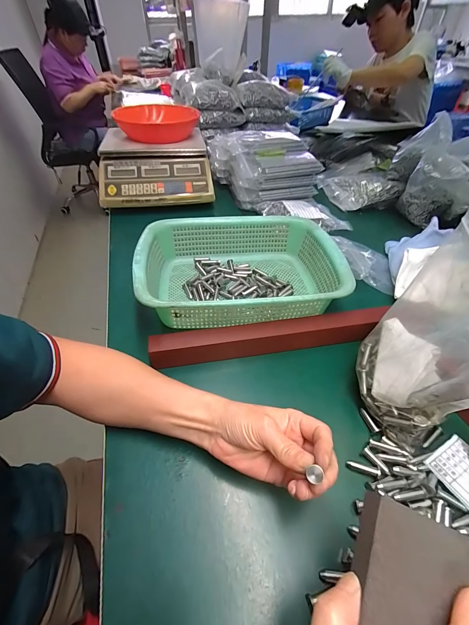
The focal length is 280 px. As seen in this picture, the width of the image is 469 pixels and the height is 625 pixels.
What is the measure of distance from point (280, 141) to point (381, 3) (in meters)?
0.947

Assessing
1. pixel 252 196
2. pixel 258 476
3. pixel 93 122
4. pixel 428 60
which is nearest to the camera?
pixel 258 476

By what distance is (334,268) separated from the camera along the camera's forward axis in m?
0.411

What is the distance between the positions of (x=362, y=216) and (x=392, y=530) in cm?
68.9

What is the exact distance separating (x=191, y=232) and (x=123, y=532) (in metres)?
0.411

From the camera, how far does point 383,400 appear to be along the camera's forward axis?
287mm

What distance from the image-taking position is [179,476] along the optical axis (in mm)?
272

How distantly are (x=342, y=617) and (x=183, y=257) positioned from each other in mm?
468

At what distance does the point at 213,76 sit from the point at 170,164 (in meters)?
0.534

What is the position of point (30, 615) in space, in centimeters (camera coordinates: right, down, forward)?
(-20.3, 30.3, 27.8)

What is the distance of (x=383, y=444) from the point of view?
0.286 meters

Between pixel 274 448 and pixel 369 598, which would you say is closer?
pixel 369 598

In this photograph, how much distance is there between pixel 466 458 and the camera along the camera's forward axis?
269 mm

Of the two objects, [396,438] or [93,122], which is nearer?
[396,438]

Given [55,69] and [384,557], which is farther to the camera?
[55,69]

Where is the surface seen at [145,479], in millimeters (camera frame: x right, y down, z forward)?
(-86, 162, 269)

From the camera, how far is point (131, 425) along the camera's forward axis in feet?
0.942

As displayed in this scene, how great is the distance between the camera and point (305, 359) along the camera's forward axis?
1.228 feet

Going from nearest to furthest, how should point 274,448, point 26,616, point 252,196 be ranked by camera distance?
1. point 274,448
2. point 26,616
3. point 252,196

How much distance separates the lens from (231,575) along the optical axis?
0.223 metres

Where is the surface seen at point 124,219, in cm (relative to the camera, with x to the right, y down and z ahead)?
(-25.3, -21.5, 63.9)

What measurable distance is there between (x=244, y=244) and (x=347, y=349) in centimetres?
26.0

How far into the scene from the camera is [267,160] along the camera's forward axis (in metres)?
0.636
